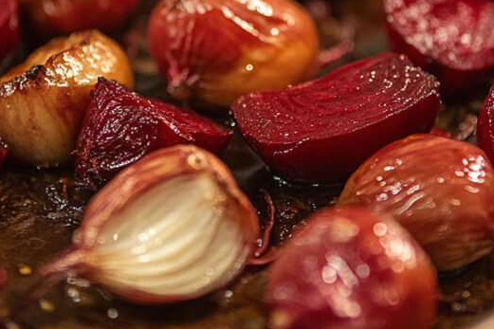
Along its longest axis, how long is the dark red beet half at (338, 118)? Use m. Around 0.055 metres, longest side.
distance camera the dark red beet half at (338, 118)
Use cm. It's 35.1 centimetres away.
